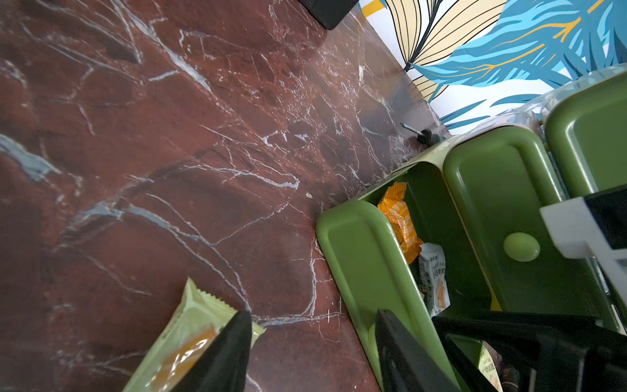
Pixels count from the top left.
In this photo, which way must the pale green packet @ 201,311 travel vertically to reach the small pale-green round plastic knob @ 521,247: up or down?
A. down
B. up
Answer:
B. up
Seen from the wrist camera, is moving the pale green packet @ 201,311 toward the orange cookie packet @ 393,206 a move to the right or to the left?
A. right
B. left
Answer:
A. right
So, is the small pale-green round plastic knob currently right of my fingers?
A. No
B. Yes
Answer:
B. Yes
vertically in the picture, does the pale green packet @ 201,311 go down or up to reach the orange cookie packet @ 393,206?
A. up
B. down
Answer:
A. up
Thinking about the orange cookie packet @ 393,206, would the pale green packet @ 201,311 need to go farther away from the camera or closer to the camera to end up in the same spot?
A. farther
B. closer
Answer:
A. farther
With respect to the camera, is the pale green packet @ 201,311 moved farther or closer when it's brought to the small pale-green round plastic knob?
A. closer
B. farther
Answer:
B. farther
